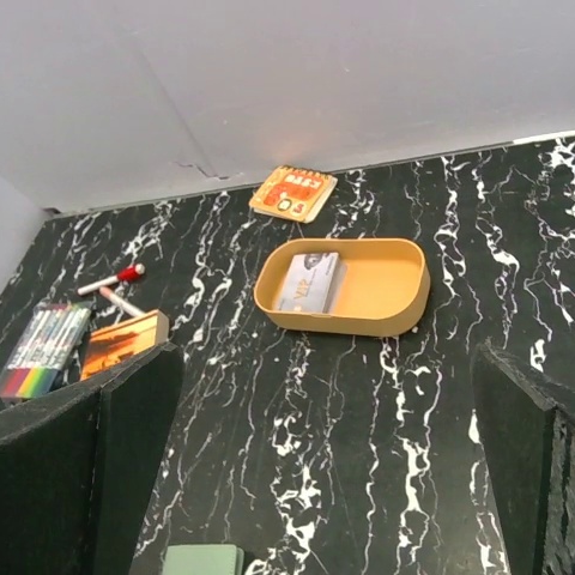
The gap from the gripper tips to the tray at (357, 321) is around 0.366 meters.
